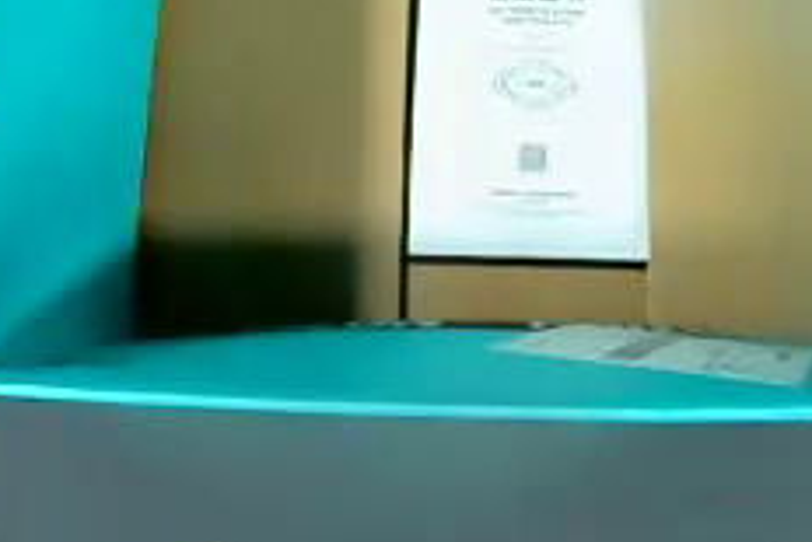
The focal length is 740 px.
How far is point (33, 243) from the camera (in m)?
0.24
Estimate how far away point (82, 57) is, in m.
0.27
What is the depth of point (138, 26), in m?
0.32
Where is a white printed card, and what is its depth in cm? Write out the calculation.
Position in the image: (533, 103)
Edge pixels: (411, 103), (645, 103)
Size in the image = 645 − 411 = 234 px
Real size ≈ 11.4 cm
Depth = focal length × real size ÷ size in the image = 740 × 11.4 ÷ 234 = 36.1 cm
